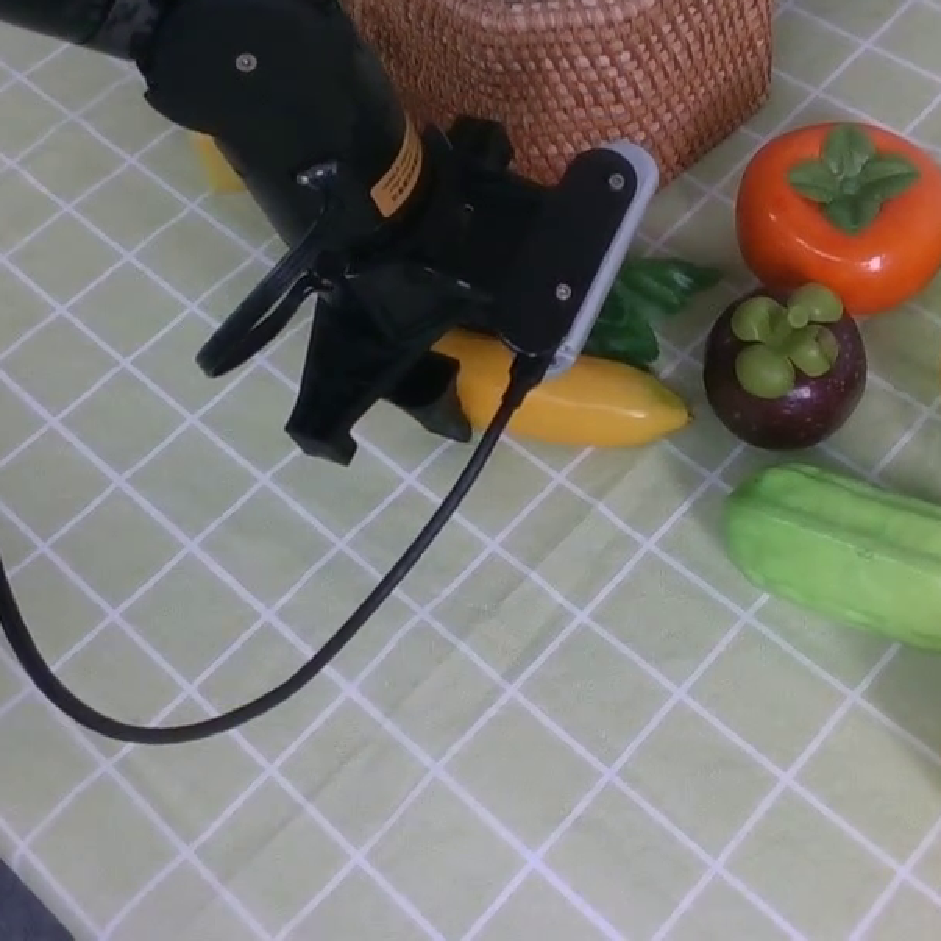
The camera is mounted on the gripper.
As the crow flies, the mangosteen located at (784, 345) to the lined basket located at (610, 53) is 5.3 inches.
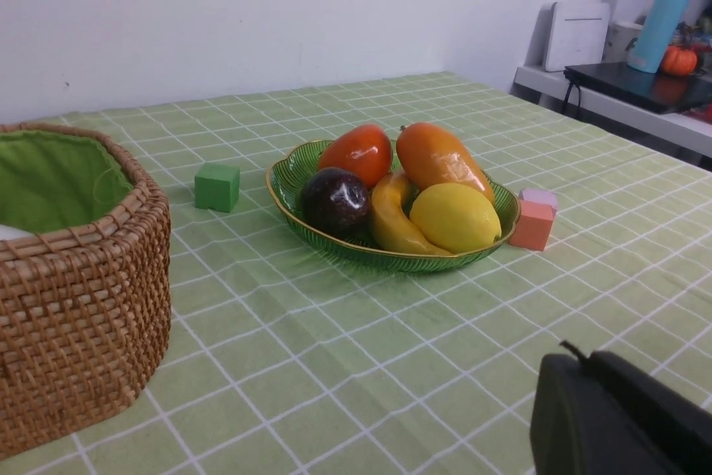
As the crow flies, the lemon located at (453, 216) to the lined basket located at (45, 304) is 13.4 inches.
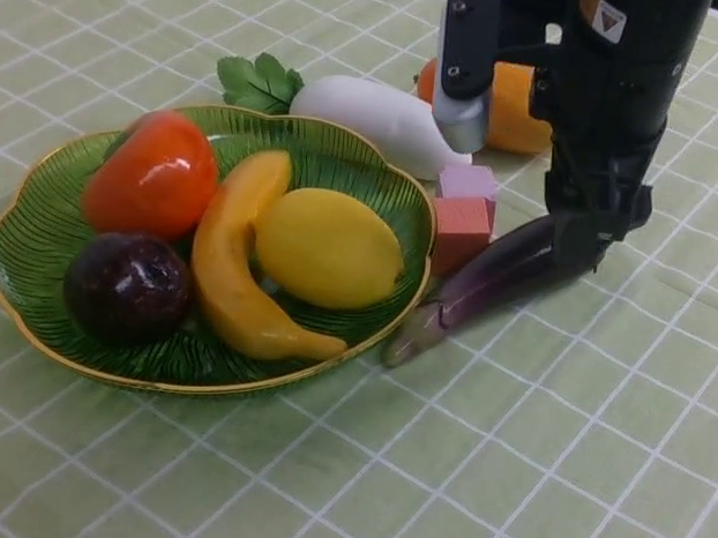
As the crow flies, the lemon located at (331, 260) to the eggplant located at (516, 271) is 4.1 inches.
